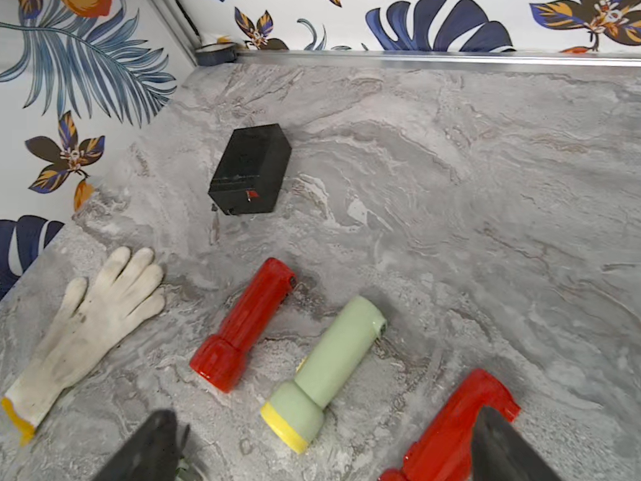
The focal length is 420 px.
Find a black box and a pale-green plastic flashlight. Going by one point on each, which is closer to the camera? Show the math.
Black box: pixel (247, 181), depth ≈ 48.2 cm
Pale-green plastic flashlight: pixel (300, 398), depth ≈ 32.2 cm
Comparison: 32.2 < 48.2
Closer to the camera: pale-green plastic flashlight
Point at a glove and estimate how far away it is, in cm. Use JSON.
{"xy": [102, 310], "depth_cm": 50.6}
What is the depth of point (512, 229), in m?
0.39
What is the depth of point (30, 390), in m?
0.47
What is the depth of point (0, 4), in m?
0.59
